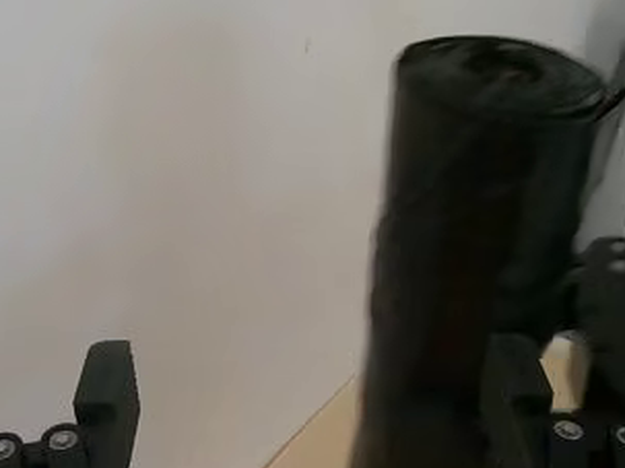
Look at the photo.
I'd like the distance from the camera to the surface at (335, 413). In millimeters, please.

482

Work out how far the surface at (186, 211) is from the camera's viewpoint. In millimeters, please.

314

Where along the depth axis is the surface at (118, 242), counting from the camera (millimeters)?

284

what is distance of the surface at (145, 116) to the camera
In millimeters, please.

277

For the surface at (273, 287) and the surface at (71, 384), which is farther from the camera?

surface at (273, 287)

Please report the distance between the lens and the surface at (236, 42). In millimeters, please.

304

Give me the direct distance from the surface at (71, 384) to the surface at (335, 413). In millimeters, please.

234

